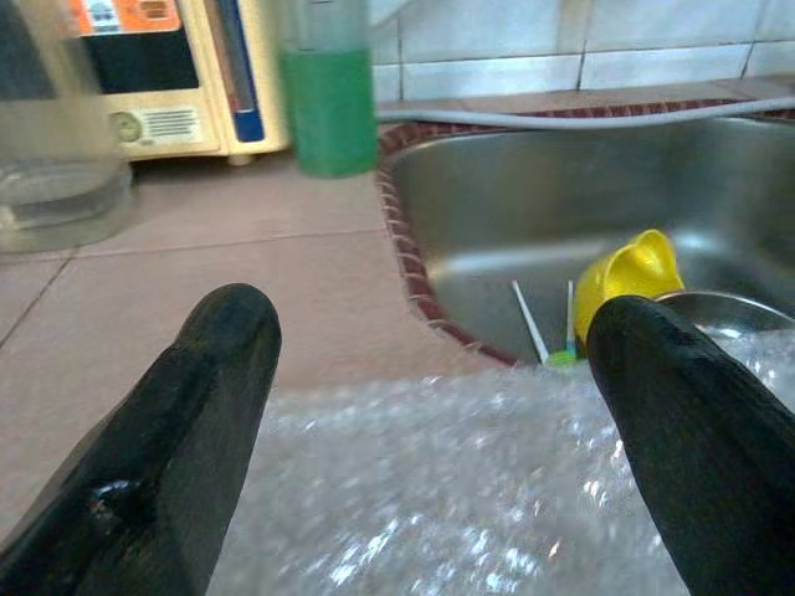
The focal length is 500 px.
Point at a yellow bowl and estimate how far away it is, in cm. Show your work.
Location: (641, 270)
Opposite edges: (575, 310), (675, 253)
Apparent span = sqrt((675 - 575)**2 + (310 - 253)**2) = 115 px
Real span ~ 10.1 cm
Depth = focal length * real span / apparent span = 500 * 10.1 / 115 = 43.9 cm
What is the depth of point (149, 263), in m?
0.27
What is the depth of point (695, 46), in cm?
51.6
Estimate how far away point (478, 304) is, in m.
0.47
